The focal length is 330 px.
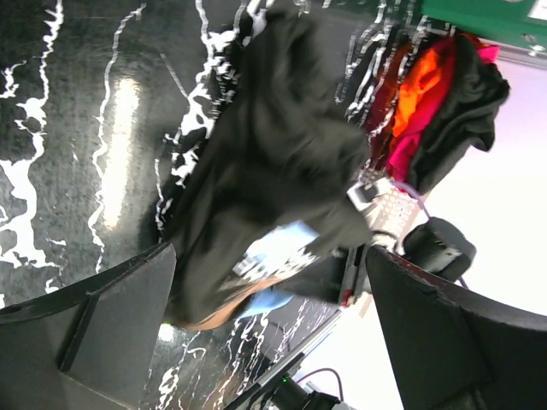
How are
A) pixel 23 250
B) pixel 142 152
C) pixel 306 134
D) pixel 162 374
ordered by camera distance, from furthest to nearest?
pixel 162 374 > pixel 306 134 > pixel 142 152 > pixel 23 250

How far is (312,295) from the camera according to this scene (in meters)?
0.384

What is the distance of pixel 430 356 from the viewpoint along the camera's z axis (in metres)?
0.081

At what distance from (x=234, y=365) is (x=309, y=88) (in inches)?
16.10

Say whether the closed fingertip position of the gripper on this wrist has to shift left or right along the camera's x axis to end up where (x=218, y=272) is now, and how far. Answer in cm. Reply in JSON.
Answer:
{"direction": "left", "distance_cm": 3.6}

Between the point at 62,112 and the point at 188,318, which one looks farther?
the point at 188,318

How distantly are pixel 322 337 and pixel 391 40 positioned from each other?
2.444 ft

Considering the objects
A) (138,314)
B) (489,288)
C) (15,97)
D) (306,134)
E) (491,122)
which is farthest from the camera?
(489,288)

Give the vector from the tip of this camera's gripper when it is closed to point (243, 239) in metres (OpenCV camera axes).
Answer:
(-0.019, 0.001, 0.067)

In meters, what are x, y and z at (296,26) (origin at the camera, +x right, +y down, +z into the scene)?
(0.014, -0.120, 0.218)

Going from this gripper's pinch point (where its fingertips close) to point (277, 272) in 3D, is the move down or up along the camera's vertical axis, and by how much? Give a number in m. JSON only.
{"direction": "down", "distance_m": 0.030}

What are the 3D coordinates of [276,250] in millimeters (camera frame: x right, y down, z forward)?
(1, 30, 239)

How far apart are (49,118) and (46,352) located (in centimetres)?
12.3

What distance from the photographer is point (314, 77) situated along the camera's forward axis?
22.8 cm

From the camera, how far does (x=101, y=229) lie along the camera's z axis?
19.7 centimetres

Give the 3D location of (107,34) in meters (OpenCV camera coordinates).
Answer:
(-0.076, -0.079, 0.150)

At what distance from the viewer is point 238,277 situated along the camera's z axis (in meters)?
0.236

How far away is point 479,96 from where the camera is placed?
1.474 ft

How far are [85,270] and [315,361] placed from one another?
0.914 meters

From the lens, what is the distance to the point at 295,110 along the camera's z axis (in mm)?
227

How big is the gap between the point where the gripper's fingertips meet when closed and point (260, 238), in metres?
0.073

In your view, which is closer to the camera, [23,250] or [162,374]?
[23,250]

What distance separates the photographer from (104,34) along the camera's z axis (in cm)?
14.9

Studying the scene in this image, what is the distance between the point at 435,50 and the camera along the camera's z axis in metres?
0.465

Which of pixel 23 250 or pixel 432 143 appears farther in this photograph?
pixel 432 143

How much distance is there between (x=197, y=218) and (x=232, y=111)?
7.6 centimetres
